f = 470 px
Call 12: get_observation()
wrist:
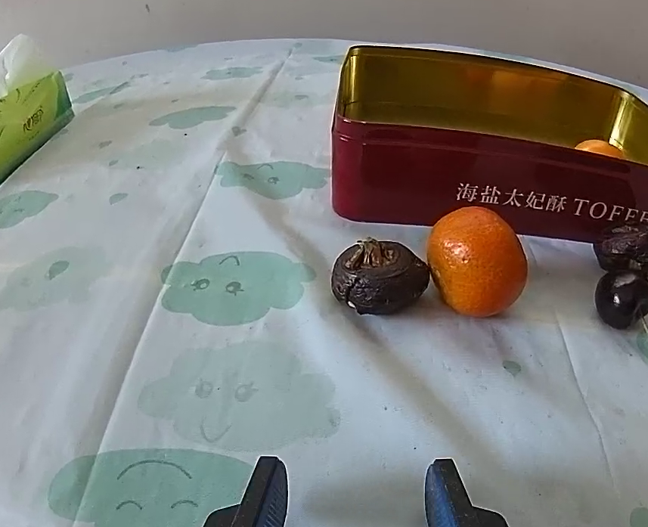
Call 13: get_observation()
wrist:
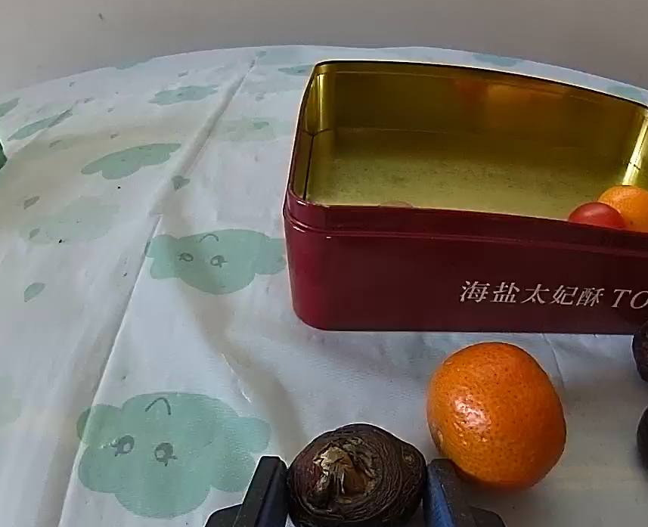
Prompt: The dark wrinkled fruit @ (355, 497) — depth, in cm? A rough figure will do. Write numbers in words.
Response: ten centimetres

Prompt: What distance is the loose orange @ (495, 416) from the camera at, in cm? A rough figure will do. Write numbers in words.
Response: ten centimetres

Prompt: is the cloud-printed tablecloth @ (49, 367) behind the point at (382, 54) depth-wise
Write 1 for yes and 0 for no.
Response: 0

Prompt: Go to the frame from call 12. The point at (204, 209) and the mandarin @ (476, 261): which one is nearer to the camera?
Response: the mandarin @ (476, 261)

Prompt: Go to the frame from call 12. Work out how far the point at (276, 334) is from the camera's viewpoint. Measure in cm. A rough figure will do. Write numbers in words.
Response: seventeen centimetres

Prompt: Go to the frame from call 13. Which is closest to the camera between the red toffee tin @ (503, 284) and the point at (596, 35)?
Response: the red toffee tin @ (503, 284)

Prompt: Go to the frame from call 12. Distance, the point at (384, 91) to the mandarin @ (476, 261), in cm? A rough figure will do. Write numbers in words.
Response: twenty-four centimetres

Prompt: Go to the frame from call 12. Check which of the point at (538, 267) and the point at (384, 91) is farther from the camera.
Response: the point at (384, 91)

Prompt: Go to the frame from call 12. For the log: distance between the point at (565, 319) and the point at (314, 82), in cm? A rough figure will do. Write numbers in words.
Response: thirty-two centimetres

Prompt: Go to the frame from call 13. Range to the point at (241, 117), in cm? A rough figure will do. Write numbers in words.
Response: thirty-three centimetres

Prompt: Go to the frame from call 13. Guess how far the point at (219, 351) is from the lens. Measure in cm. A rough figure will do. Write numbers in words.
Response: sixteen centimetres

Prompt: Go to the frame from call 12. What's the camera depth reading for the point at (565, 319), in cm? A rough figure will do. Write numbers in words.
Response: eighteen centimetres

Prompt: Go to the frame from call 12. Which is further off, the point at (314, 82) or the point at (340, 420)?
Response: the point at (314, 82)

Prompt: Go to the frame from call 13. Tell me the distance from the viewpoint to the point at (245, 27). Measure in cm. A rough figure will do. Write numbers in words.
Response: fifty-nine centimetres

